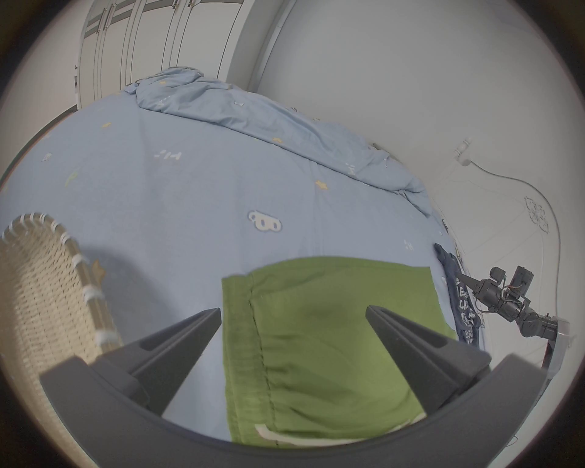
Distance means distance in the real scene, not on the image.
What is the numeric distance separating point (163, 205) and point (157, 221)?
26mm

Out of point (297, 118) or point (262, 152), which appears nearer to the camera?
point (262, 152)

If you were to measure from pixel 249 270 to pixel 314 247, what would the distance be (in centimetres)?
10.5

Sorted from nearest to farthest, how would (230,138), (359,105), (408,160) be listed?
(230,138) → (359,105) → (408,160)

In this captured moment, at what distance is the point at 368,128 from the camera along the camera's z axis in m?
1.169

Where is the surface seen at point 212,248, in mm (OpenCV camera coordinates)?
(-94, 17, 173)

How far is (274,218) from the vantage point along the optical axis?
9.45 inches

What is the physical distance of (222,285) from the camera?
144mm

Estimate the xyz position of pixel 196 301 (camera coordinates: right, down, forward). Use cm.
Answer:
(-9.6, 6.7, 13.5)

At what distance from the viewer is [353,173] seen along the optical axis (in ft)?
1.505

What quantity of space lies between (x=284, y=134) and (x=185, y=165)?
0.293 m

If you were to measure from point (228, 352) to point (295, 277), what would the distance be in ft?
0.345

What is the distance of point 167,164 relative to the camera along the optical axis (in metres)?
0.210

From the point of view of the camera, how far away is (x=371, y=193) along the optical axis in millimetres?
469

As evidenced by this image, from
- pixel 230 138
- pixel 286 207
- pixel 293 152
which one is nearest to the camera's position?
pixel 286 207

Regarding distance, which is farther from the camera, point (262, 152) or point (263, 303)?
point (262, 152)

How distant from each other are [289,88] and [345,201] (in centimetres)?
124.2

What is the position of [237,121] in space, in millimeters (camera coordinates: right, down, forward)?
(-144, -299, 349)

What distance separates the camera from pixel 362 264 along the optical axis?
246 millimetres

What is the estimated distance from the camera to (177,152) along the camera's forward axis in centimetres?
23.4

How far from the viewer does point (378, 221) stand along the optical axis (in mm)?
378

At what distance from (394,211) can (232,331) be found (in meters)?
0.561

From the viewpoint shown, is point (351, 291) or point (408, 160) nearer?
point (351, 291)
